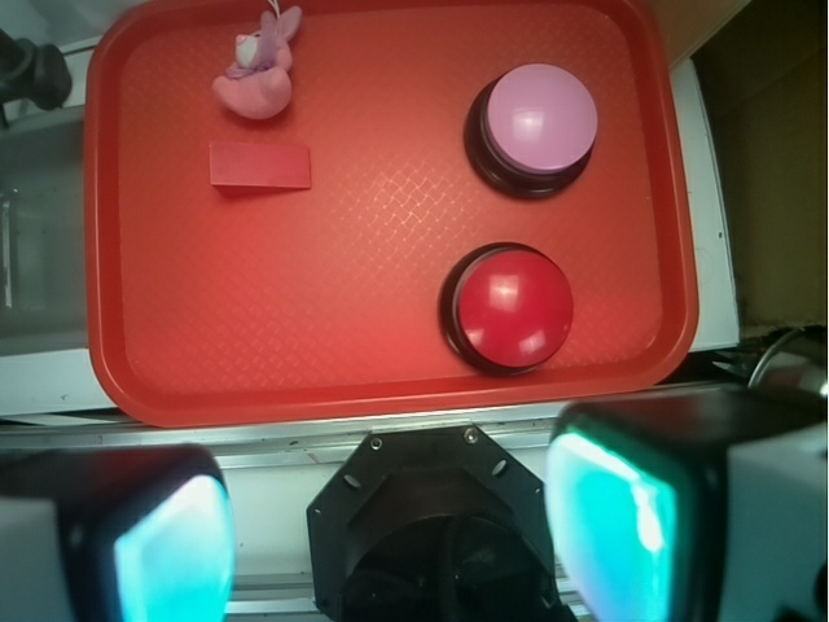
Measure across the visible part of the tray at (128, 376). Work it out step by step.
Real span ≈ 42.3 cm
Edges: (86, 216), (685, 199)
Span in pixels = sqrt((685 - 86)^2 + (216 - 199)^2) = 599 px
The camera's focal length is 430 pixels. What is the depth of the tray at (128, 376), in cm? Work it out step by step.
Distance from the camera = focal length * real span / span in pixels = 430 * 42.3 / 599 = 30.4 cm
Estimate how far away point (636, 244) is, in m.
0.308
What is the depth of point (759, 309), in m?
0.291
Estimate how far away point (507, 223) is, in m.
0.308
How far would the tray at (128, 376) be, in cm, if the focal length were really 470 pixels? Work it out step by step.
Distance from the camera = focal length * real span / span in pixels = 470 * 42.3 / 599 = 33.2 cm
